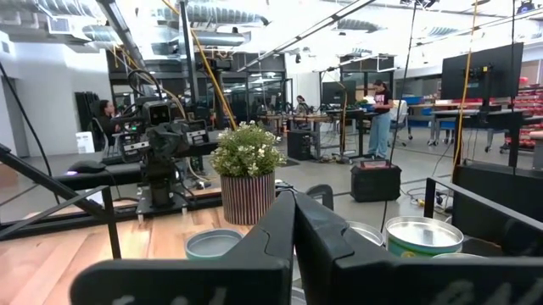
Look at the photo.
Input: If you measured from the camera, would point (535, 253) or point (270, 41) be closer? Reply in plain English.
Output: It looks like point (535, 253) is nearer.
Input: Checking: how far is point (17, 61) from point (365, 102)? Reply in plain English.
Output: About 5.87 metres, straight-line.
Input: Say the depth of point (400, 61). Reply in plain English.
Output: Around 5.29 metres.
Input: Is point (365, 102) farther from the camera than point (260, 188), or is it the other way around? Reply in plain English.
Output: Point (365, 102) is the more distant one.
Input: Need depth of point (329, 167) from the camera. Reply in plain English.
Output: Approximately 4.48 metres.
